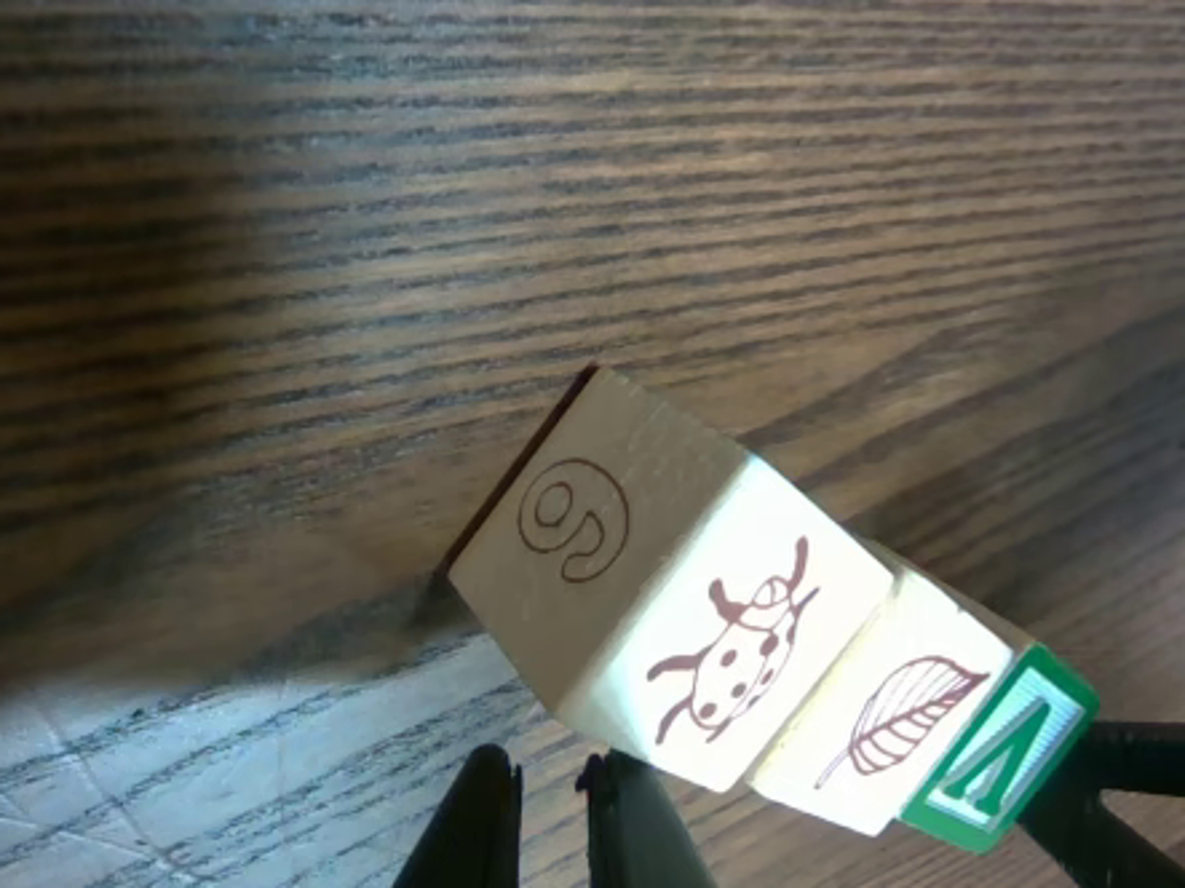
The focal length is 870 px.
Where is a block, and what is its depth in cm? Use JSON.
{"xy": [670, 589], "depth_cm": 8.1}
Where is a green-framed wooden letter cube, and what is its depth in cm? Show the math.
Position in the image: (1028, 726)
Endpoints: (942, 838), (1068, 672)
Span in the image = √((1068 - 942)² + (838 - 672)²) = 208 px
True span ≈ 2.9 cm
Depth = focal length × true span / span in the image = 870 × 2.9 / 208 = 12.1 cm
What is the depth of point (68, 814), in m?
0.094
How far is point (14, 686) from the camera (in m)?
0.086
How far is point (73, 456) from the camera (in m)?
0.080
